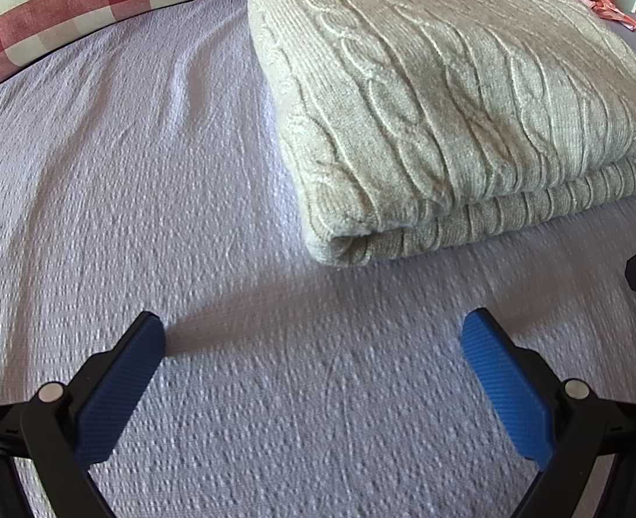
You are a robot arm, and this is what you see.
estimated depth of the point at (594, 38):
0.13 m
direct distance the point at (313, 379)–the point at (315, 442):
0.02 m
depth order the point at (326, 479) vs the point at (10, 204) - farther:
The point at (10, 204)
closer: the point at (212, 201) or the point at (315, 442):
The point at (315, 442)
camera depth of the point at (23, 357):
0.10 m
straight-line distance the point at (326, 479) to the point at (23, 357):
0.12 m
the point at (313, 379) distance from lens:
0.11 m
